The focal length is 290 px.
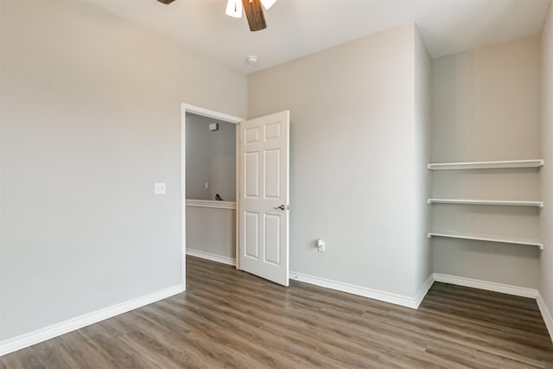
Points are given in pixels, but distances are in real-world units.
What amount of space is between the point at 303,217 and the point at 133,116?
82.9 inches

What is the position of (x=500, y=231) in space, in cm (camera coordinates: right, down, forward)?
(242, 50, 316)

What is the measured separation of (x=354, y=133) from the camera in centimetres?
310

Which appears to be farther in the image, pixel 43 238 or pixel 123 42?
pixel 123 42

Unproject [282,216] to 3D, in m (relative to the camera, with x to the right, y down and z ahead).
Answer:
(0.07, 0.37, 3.37)

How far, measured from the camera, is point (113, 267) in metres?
2.63

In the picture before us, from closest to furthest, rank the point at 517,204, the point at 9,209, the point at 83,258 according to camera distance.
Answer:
the point at 9,209, the point at 83,258, the point at 517,204

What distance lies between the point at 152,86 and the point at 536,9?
3547 mm

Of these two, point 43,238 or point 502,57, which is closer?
point 43,238

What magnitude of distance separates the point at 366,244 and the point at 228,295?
1.54 metres

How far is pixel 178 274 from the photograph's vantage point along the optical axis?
317 cm

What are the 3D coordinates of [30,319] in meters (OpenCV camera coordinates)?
(-1.81, 0.99, 2.16)

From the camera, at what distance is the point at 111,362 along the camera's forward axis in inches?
76.1

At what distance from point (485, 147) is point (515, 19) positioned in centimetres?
124

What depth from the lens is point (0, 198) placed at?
201cm

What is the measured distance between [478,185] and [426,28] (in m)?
1.78

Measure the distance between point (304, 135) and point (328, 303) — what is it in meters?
1.88

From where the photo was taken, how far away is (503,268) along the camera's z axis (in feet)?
10.4

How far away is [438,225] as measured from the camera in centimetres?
353

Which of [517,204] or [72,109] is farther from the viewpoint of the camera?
[517,204]

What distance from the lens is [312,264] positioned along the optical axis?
3.44m

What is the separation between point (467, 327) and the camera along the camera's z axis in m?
2.38

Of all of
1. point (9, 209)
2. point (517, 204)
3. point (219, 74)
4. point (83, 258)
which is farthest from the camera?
point (219, 74)
